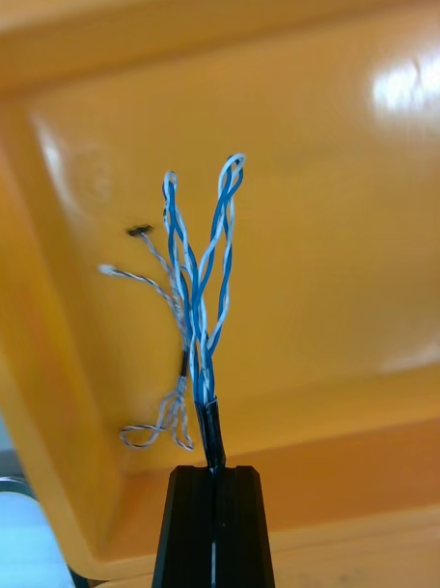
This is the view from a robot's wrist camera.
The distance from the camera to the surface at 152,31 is 18 cm.
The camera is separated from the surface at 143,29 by 18 cm.
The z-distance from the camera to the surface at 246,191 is 23 cm.
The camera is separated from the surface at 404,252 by 24 cm.
